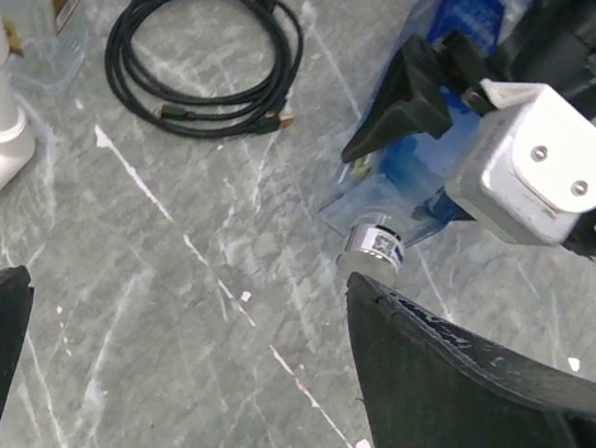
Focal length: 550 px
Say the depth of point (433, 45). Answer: 12.9 inches
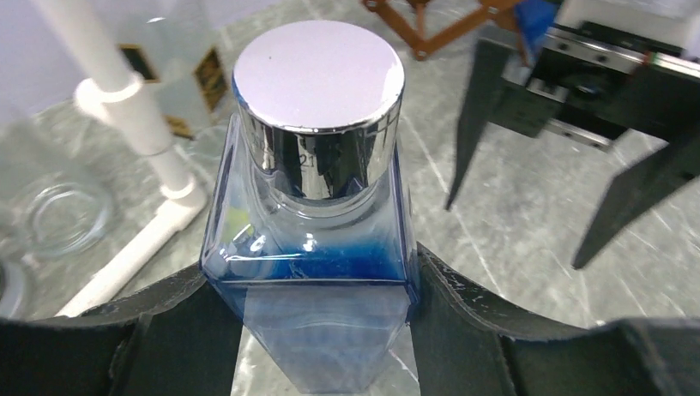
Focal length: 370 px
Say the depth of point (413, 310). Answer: 4.5 inches
